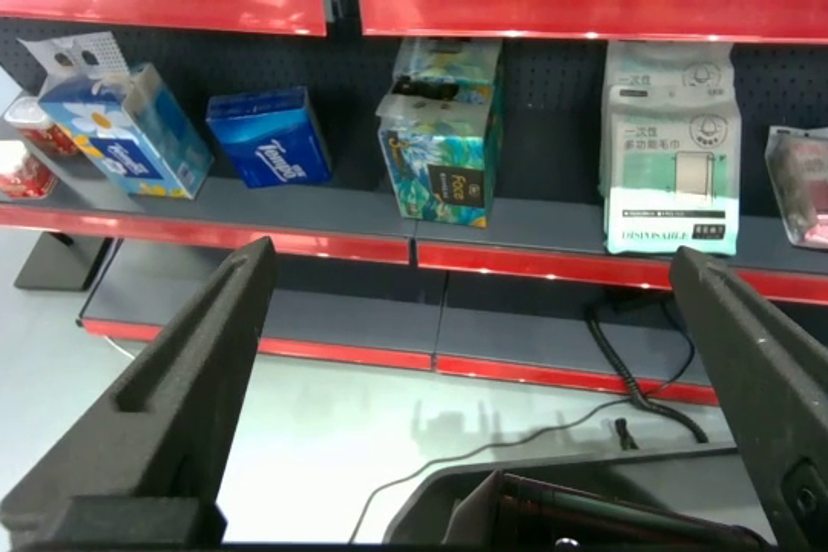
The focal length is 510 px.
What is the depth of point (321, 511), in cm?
110.4
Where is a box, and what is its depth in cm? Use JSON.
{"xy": [264, 123], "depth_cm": 71.0}
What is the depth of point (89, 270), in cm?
148.6
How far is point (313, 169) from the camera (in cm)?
80.2
